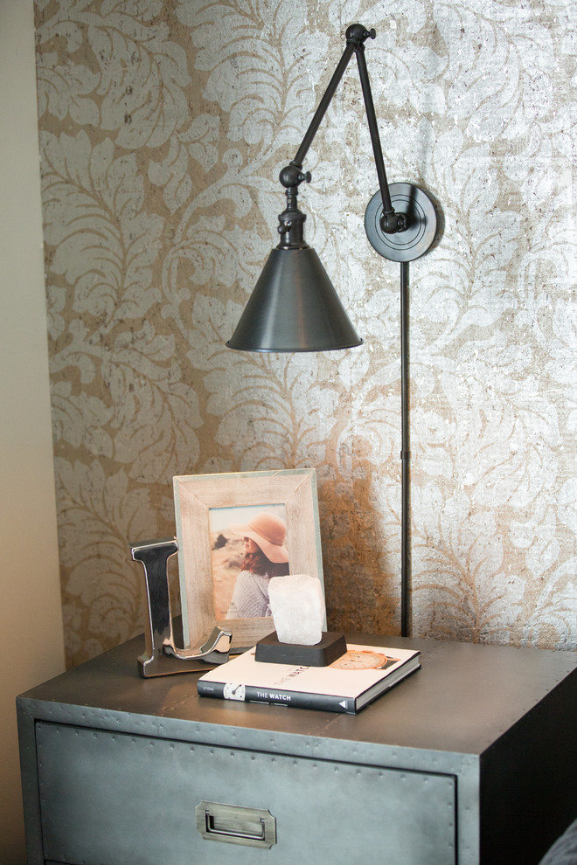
### Give me the depth of the lamp rod at (406, 450). Give it in m. Reply in plain English.
The lamp rod at (406, 450) sits 1.93 m from the camera.

### Distance of the wall-mounted swing arm lamp from the lens, in m? Reply in plain English.
From where the picture was taken, the wall-mounted swing arm lamp is about 1.71 m away.

### The lamp articulated joint at (292, 209) and the spot at (102, 486): which of them is farther from the lens? Reply in plain English.
Of the lamp articulated joint at (292, 209) and the spot at (102, 486), the more remote from the camera is the spot at (102, 486).

### Say which is nearer to the lens: the book titled the watch or the spot at (422, 360). Reply in plain English.
Of the book titled the watch and the spot at (422, 360), the camera is closer to the book titled the watch.

### Where along the depth axis is the spot at (278, 402), counting from the camera, in m? Reply in plain English.
The spot at (278, 402) appears at a camera distance of 2.01 m.

